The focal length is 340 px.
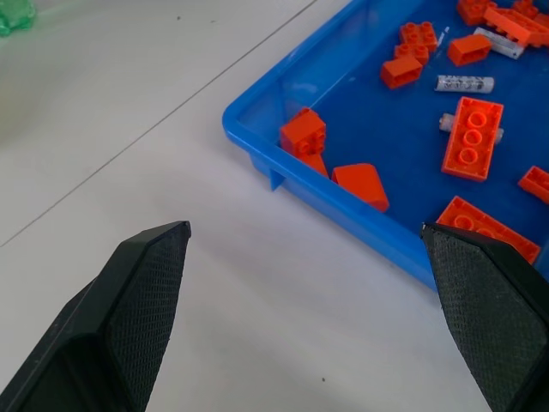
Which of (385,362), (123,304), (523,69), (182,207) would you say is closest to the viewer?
(123,304)

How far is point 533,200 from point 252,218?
20.5 centimetres

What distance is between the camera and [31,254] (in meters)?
0.251

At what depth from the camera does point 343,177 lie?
0.231 m

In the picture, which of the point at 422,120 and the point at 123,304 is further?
the point at 422,120

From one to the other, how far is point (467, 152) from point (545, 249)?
8.3 cm

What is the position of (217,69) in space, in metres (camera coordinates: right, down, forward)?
(-0.055, -0.134, 0.323)

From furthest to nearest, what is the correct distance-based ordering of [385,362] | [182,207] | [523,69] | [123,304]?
[523,69]
[182,207]
[385,362]
[123,304]

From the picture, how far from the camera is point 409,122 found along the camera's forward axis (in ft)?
0.920

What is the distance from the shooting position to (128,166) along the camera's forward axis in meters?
0.280

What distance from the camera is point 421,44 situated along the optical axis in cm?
31.1

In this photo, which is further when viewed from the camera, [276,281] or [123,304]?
[276,281]

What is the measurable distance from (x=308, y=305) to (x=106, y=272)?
0.169 metres

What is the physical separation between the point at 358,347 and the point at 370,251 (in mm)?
64

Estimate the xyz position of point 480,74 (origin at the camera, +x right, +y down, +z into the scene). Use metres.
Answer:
(0.187, -0.122, 0.301)

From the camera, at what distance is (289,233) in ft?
0.802

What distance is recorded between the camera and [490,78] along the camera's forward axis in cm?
28.1

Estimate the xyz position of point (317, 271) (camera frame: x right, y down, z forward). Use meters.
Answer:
(0.030, 0.043, 0.230)

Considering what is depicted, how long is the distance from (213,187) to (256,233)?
0.172 ft

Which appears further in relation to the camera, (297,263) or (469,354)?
(297,263)

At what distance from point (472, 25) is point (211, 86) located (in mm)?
263

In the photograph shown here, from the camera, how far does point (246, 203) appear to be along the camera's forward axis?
25.6 centimetres

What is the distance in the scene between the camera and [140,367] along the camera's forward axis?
6.8cm
